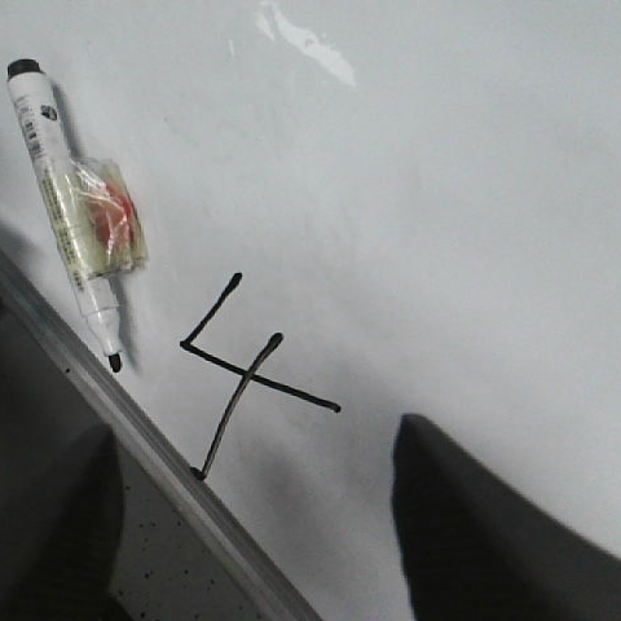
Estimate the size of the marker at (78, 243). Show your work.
Physical size ≈ 13.2 cm
Edge pixels: (21, 60), (118, 369)
Apparent size = √((118 − 21)² + (369 − 60)²) = 324 px
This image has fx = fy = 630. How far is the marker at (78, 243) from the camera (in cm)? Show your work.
Depth = focal length × physical size / apparent size = 630 × 13.2 / 324 = 25.7 cm
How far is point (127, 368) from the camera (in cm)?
28.9
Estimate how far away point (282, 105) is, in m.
0.224
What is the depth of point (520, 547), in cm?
7.8
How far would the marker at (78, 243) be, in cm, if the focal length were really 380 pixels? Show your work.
Depth = focal length × physical size / apparent size = 380 × 13.2 / 324 = 15.5 cm
